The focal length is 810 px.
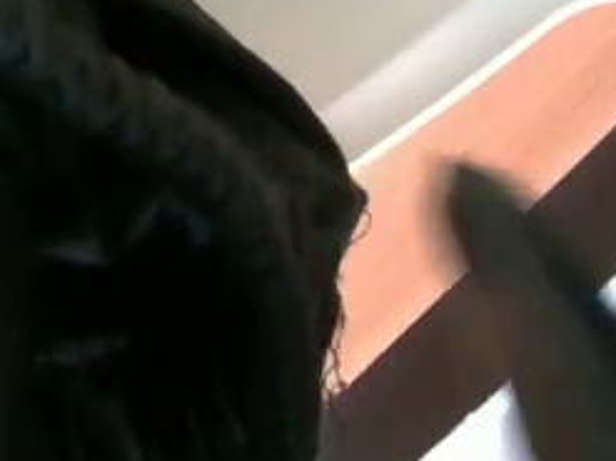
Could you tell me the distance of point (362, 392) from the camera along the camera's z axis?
0.627 meters

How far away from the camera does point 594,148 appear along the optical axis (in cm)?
62.7

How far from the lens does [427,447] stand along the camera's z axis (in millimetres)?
577

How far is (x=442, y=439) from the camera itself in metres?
0.575

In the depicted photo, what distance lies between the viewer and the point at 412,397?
0.604m

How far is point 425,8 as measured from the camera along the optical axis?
22.5 centimetres
